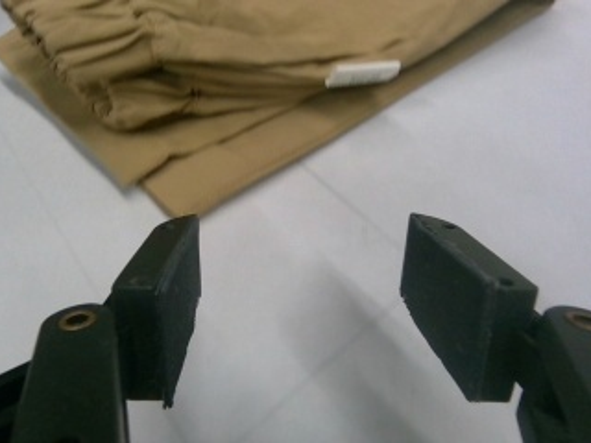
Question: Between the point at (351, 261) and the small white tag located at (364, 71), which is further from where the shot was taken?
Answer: The small white tag located at (364, 71).

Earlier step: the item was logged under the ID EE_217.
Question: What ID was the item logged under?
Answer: EE_217

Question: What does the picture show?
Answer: A folded tan cloth item, possibly a garment, lies on a white surface in front of two dark gripper fingers.

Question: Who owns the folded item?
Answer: I can't tell who owns it from the photo.

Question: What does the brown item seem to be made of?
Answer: It seems to be made of woven fabric.

